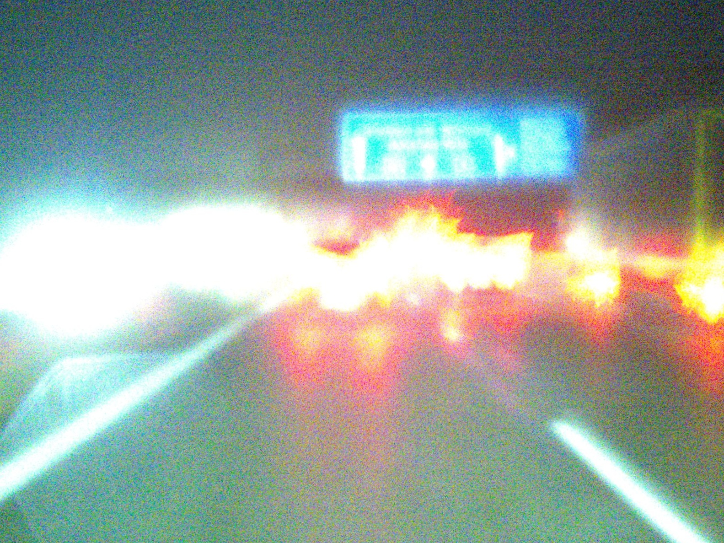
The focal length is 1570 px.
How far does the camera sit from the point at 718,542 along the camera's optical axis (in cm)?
798

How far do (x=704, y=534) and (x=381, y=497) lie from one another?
2.06 m

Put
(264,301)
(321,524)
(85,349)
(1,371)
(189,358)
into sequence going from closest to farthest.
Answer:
(321,524) → (1,371) → (85,349) → (189,358) → (264,301)

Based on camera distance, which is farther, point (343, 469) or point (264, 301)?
point (264, 301)

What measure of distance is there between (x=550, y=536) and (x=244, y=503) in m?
1.93

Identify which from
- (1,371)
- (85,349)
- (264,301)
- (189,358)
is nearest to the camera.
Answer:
(1,371)

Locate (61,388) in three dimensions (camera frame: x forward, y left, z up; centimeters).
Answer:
(1567, 300, -116)

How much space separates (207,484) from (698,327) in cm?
1770

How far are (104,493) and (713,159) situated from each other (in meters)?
18.3

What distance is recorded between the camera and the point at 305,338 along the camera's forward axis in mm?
28348

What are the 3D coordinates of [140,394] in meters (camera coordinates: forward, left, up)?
(15.74, 2.22, -1.22)

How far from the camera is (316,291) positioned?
28.4 m

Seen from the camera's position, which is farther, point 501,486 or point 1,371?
point 1,371

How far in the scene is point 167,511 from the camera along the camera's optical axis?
8961 mm

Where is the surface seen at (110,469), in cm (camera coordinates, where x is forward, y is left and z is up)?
(1048, 167, -131)

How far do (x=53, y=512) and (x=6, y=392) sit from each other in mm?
5108

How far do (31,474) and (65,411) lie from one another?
4181mm

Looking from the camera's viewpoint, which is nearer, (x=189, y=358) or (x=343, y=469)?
(x=343, y=469)

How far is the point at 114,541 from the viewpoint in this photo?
8.08 m

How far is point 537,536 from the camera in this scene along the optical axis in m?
8.12

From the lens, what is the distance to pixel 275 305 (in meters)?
28.4

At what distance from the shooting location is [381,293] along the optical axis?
28.4 m

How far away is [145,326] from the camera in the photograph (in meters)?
22.5
